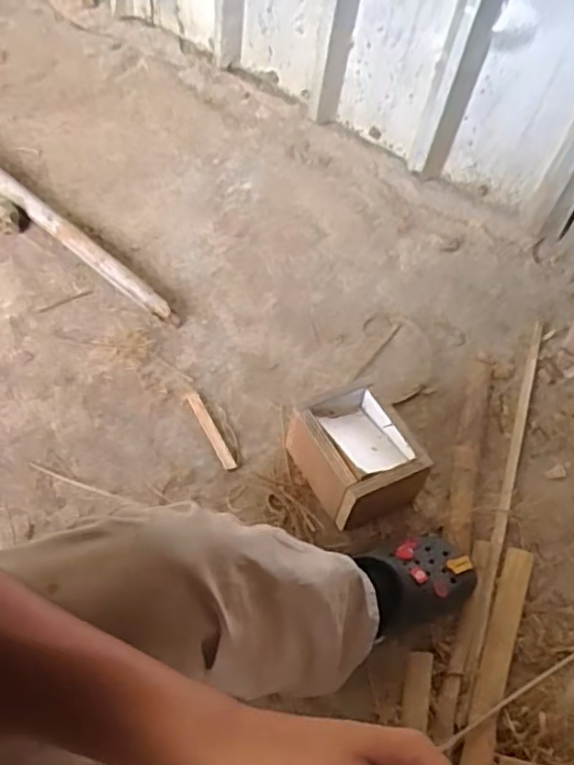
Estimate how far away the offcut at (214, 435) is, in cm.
98.0
